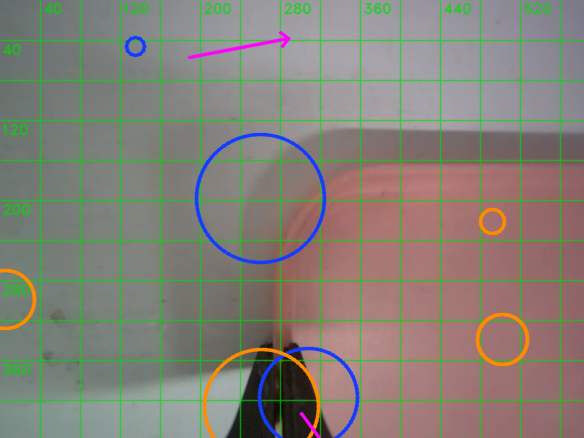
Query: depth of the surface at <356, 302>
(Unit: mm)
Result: 99 millimeters
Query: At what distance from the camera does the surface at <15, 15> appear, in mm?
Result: 63 millimeters
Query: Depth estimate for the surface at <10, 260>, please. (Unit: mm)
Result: 75 millimeters
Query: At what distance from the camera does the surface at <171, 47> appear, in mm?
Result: 70 millimeters
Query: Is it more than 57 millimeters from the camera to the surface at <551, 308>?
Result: yes
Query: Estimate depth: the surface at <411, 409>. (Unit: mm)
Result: 115 millimeters
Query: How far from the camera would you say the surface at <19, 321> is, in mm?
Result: 78 millimeters
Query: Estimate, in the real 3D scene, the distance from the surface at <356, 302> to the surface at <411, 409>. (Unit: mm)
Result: 59 millimeters
